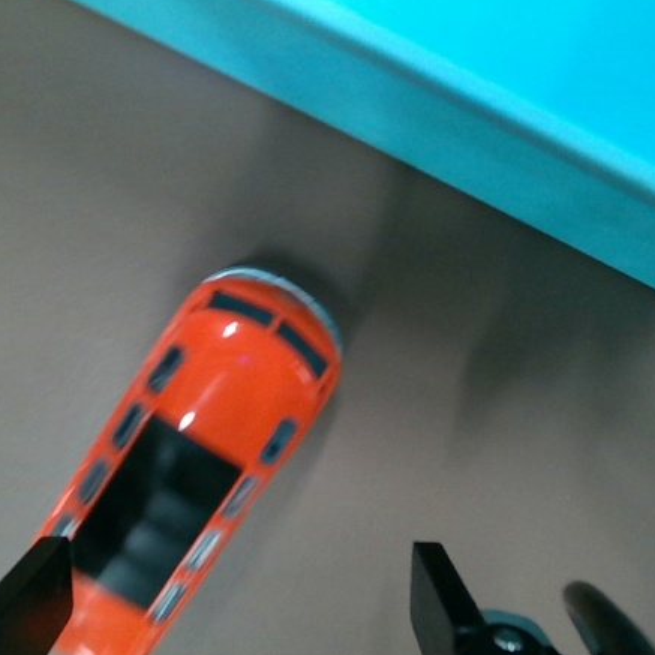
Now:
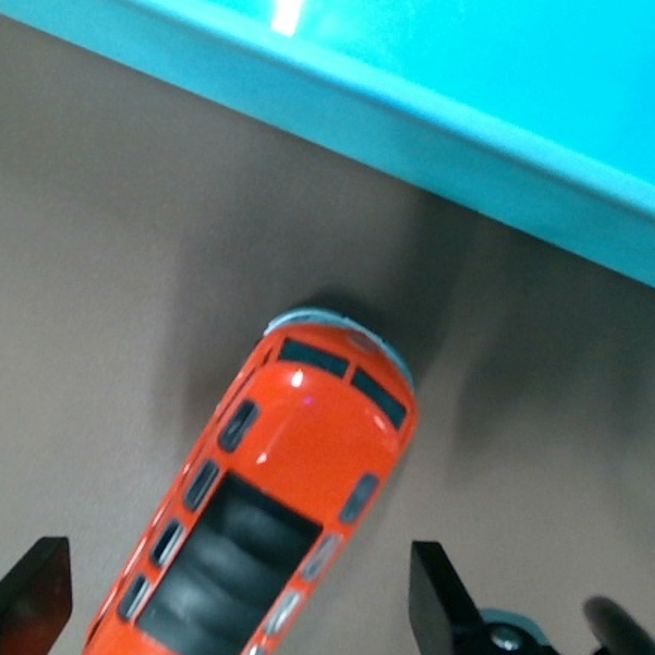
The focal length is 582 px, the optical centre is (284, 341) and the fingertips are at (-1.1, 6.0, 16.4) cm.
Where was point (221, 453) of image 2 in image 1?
[148, 396]
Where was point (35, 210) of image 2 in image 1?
out of view
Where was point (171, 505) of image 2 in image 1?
[99, 447]
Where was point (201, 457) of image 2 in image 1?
[130, 401]
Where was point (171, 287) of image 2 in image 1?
[121, 231]
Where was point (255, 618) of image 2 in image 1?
[178, 554]
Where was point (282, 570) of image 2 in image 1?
[205, 509]
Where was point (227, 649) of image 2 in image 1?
[150, 584]
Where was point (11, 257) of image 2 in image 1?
out of view
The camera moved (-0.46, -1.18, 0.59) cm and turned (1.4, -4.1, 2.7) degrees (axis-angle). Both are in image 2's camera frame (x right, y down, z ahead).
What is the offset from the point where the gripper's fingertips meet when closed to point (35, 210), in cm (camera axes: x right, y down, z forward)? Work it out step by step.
Match in image 1: out of view, so can't triangulate
Depth by eye ≈ 19.2 cm
Right of the camera = (x − centre x) × depth / focal length = (35 − 284) × 19.2 / 582 = -8.2 cm
Down from the camera = (y − centre y) × depth / focal length = (210 − 341) × 19.2 / 582 = -4.3 cm
Offset = (right, down, depth) − fingertips = (-8.2, -4.3, 19.2) − (-1.1, 6.0, 16.4) = (-7.1, -10.3, 2.8) cm
Between the fingers? no
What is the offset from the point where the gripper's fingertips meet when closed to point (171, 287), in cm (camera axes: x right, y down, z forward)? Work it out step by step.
Match in image 1: (121, 231)
Lens distortion: small
Without the rotation = (121, 231) rotated by (-1.4, 4.1, -2.7) degrees = (161, 254)
Parallax in y = 254 − 287 = -33 px
Pixels from centre = 254 − 341 = -87 px
Depth = (focal length × move down − pixels from centre × move ahead) / parallax = (582 × (-1.18) − (-87) × 0.59) / (-33) = (-686.76 − (-51.33)) / (-33) = -635.43 / (-33) = 19.3 cm
Right of the camera = (x − centre x) × depth / focal length = (171 − 284) × 19.3 / 582 = -3.7 cm
Down from the camera = (y − centre y) × depth / focal length = (287 − 341) × 19.3 / 582 = -1.8 cm
Offset = (right, down, depth) − fingertips = (-3.7, -1.8, 19.3) − (-1.1, 6.0, 16.4) = (-2.6, -7.8, 2.9) cm
Between the fingers? no
